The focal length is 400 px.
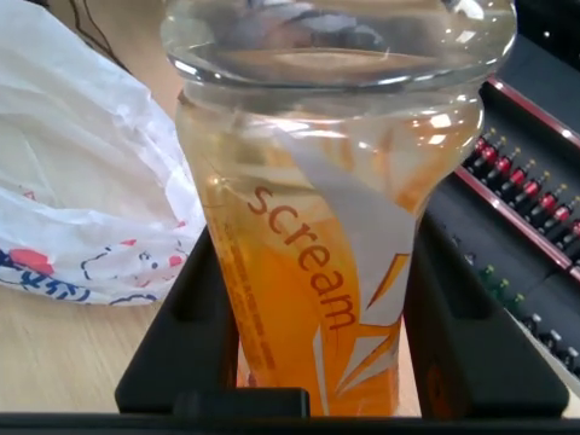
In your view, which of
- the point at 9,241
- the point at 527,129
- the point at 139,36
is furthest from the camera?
the point at 527,129

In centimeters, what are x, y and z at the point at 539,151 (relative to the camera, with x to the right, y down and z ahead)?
(105.3, -27.8, 164.0)

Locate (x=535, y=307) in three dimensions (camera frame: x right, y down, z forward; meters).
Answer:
(1.057, 0.389, 1.667)

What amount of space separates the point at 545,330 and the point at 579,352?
0.139 meters

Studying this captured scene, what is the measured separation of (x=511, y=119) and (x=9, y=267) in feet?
6.318

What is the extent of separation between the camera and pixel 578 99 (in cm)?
163.1

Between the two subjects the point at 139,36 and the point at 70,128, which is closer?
the point at 70,128

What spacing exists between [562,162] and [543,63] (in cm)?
46.9

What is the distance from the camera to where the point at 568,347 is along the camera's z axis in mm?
1591

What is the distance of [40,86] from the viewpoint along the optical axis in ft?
1.076

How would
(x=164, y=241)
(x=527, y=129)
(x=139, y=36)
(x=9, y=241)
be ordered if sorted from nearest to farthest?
(x=9, y=241), (x=164, y=241), (x=139, y=36), (x=527, y=129)

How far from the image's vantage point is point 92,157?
343 millimetres

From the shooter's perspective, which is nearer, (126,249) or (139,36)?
(126,249)

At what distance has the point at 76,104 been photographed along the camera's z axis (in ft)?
1.132

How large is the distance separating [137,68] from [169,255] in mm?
525

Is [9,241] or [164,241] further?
[164,241]

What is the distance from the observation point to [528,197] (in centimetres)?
164.7

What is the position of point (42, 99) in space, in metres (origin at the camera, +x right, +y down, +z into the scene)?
(-0.213, -0.101, 0.333)

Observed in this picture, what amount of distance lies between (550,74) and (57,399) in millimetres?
2083

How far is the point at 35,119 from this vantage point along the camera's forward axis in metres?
0.330

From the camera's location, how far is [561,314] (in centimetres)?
162.0

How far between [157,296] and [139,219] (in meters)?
0.074

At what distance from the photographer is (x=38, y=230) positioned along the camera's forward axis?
0.740 feet
